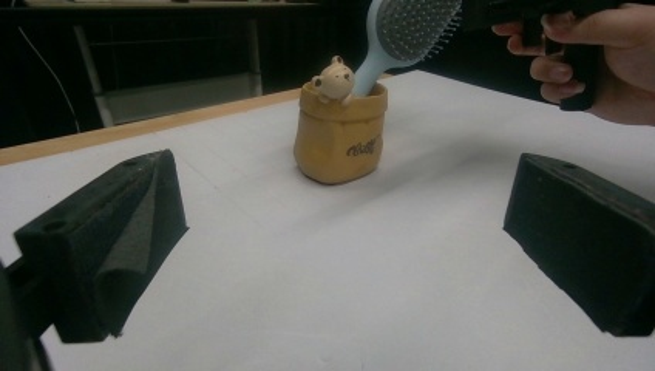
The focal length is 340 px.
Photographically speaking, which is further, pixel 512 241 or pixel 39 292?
pixel 512 241

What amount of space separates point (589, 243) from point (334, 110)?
0.305 metres

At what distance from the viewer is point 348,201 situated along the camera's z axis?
37.2cm

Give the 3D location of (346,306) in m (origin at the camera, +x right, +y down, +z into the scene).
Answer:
(0.014, 0.092, 0.254)

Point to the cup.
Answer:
(340, 139)

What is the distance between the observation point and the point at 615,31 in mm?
275

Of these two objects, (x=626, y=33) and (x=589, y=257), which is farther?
(x=626, y=33)

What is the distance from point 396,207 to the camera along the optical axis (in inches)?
14.39

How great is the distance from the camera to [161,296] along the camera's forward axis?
25.0 centimetres

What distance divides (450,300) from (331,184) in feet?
0.622

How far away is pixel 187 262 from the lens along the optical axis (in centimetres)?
28.5

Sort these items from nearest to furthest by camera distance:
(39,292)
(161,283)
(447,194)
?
1. (39,292)
2. (161,283)
3. (447,194)

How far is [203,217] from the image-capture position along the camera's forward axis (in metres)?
0.339

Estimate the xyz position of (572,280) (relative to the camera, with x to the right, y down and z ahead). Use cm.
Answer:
(5.5, 2.1, 7.5)

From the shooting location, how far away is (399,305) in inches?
10.12

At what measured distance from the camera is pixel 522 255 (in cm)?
30.5

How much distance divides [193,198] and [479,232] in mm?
301

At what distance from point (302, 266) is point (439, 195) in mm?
190
